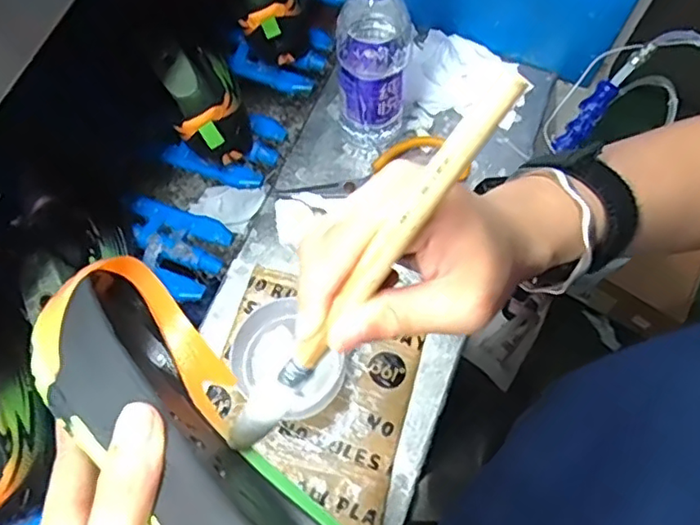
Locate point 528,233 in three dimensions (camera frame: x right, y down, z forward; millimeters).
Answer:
(76, -12, 264)

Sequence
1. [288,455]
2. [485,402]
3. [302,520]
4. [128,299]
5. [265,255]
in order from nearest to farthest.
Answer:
[302,520] < [128,299] < [288,455] < [265,255] < [485,402]

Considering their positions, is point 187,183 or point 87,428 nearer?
point 87,428

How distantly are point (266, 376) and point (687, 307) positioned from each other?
1245 millimetres

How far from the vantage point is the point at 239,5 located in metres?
0.723

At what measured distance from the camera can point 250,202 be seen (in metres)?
0.758

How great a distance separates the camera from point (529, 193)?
0.915 feet

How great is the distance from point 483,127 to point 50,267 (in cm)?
42.3

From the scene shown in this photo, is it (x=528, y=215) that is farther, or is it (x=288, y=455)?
(x=288, y=455)

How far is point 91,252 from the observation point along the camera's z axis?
556mm

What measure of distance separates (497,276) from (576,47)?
54.2cm

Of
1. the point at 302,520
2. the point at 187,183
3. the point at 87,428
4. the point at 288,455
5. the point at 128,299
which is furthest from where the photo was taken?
the point at 187,183

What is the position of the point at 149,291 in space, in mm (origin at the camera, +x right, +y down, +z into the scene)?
(-101, 15, 308)

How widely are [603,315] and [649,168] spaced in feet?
3.911

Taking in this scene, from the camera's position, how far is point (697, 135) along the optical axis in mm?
312

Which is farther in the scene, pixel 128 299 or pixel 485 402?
pixel 485 402

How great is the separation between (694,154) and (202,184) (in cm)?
60.7

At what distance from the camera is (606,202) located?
28.5 cm

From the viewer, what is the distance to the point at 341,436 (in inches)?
21.30

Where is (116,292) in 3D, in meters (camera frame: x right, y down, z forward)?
(-0.116, 0.015, 0.300)

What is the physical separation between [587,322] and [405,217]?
50.92 inches

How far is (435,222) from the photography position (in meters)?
0.221

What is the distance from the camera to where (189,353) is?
0.306 m
